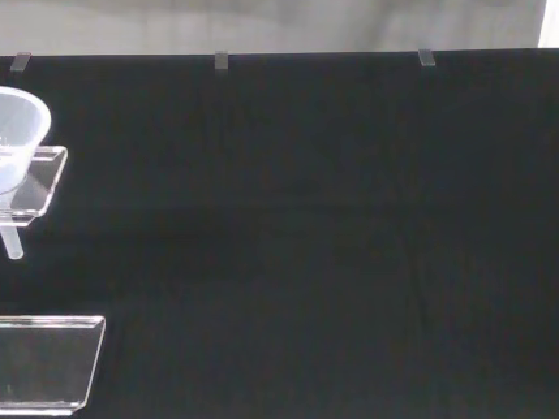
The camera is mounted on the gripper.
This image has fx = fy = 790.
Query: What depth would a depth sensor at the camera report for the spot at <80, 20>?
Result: 131.2 centimeters
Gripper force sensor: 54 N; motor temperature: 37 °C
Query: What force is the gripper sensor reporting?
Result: 54 N
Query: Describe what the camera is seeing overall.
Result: A large black surface fills most of the view, with a pale grey strip above it and small grey tabs along its top edge. On the left, partly out of frame, are a translucent white funnel-like item with a clear plastic piece around it, and another clear plastic piece below. The rest of the black surface is empty.
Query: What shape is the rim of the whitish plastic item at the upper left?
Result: Its rim is rounded, though part of it is cut off by the edge of the photo.
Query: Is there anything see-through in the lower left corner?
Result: Yes, there is.
